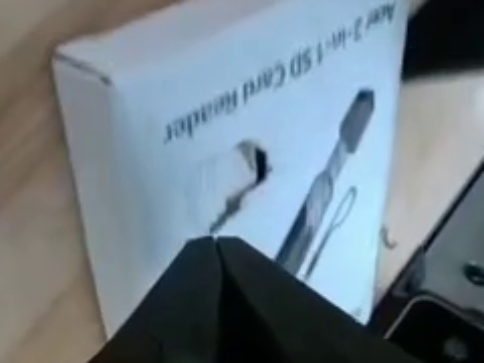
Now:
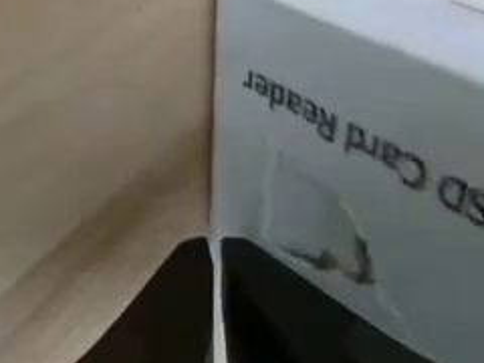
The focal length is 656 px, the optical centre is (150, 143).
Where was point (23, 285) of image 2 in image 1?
out of view
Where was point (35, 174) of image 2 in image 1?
out of view
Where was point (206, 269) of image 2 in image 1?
on the gripper
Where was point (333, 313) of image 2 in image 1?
on the gripper
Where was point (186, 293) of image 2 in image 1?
on the gripper
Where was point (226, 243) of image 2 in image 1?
on the gripper
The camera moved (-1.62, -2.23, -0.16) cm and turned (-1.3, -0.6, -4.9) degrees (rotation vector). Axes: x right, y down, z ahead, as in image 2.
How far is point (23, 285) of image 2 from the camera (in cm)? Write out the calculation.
Same point in image 1: out of view, so can't triangulate
Estimated depth: about 8.9 cm
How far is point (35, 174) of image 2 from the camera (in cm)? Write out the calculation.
Same point in image 1: out of view, so can't triangulate
Estimated depth: about 8.2 cm
